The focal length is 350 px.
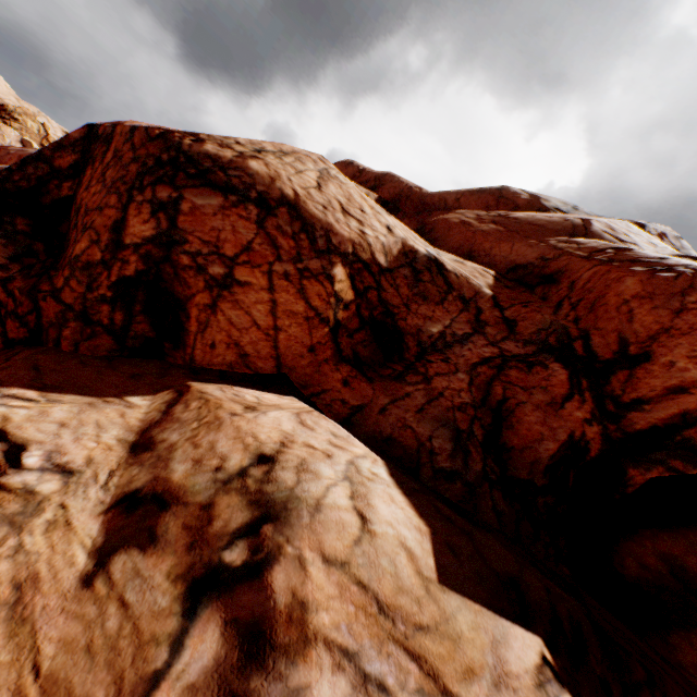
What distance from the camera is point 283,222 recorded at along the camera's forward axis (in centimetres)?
826

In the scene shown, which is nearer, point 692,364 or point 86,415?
point 86,415

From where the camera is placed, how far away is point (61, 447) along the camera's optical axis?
4.96 metres

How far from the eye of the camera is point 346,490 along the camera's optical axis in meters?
4.75

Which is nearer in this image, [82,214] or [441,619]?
[441,619]

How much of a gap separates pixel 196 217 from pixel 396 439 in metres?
6.79

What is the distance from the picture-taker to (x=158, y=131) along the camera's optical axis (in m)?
8.32

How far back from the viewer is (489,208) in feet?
62.2

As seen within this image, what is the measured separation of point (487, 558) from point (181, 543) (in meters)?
3.86

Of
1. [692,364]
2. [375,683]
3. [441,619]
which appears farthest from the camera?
[692,364]

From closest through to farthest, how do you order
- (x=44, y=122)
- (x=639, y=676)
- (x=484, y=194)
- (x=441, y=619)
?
(x=441, y=619) → (x=639, y=676) → (x=484, y=194) → (x=44, y=122)

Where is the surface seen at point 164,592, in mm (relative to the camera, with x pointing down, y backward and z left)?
(2398, -3418, 1800)

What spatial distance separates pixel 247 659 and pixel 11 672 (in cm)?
189

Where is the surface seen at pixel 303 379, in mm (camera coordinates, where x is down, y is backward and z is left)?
(754, -8461, 1097)

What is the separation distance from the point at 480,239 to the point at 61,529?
1528 centimetres

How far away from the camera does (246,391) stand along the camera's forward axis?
7270 mm

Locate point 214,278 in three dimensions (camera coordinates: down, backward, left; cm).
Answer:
(-156, -771, 298)

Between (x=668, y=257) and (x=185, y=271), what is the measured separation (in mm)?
12377

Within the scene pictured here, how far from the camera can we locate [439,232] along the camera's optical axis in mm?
16422

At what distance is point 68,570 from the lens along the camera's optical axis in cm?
353

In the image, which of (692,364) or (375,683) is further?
(692,364)

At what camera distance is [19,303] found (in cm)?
777

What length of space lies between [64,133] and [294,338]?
7430 cm
